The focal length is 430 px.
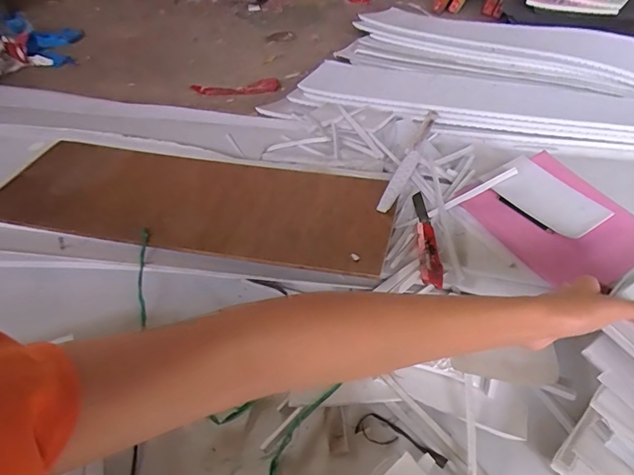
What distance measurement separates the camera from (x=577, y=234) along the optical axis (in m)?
0.618

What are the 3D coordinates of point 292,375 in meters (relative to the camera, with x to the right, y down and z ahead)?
(-0.013, 0.081, 0.252)

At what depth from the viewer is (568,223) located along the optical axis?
0.628 meters

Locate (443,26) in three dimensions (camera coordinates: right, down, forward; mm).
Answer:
(404, -667, 1317)

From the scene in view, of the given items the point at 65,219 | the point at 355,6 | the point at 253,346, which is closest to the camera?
the point at 253,346

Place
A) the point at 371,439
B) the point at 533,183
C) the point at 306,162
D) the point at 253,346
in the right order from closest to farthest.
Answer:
the point at 253,346
the point at 371,439
the point at 533,183
the point at 306,162

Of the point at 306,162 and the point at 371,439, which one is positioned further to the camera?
the point at 306,162

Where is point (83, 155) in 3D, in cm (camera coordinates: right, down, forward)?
(-45.9, -16.3, 92.7)

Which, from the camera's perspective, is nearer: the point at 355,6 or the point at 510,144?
the point at 510,144

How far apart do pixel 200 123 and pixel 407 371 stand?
30.75 inches

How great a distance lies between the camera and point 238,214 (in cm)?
74.1

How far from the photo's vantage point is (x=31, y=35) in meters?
1.531

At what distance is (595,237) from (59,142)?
1.028m

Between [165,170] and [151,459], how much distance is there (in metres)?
0.523

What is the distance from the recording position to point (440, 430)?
50.4cm

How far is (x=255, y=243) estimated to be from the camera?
69.3cm

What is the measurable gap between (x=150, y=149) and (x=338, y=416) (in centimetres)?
67.2

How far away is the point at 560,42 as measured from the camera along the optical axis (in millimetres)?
1122

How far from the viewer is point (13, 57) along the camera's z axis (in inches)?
57.04

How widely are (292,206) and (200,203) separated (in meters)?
0.164

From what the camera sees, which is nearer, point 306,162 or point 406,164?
point 406,164

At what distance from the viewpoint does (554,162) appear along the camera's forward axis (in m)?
0.734

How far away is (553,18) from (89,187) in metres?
1.371
